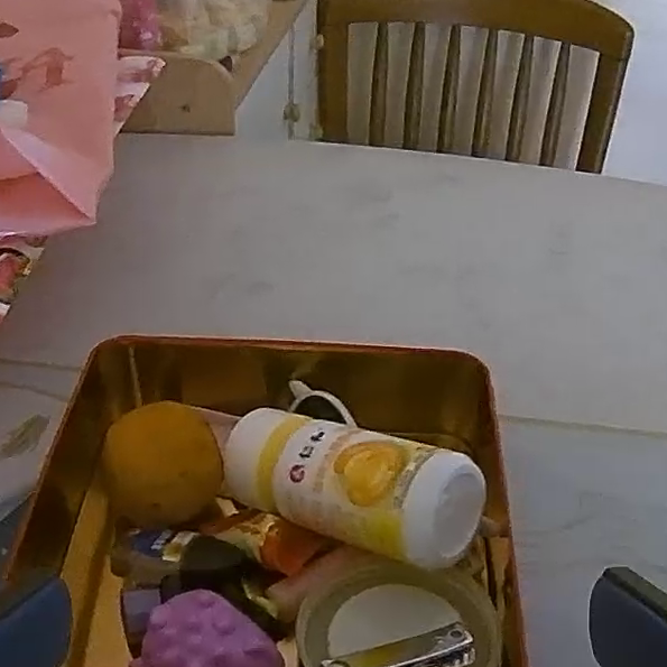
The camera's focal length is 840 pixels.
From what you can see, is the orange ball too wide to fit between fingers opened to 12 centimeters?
no
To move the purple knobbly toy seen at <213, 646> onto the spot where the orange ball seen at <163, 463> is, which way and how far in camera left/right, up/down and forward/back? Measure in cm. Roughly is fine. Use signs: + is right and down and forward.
-3, -6, +7
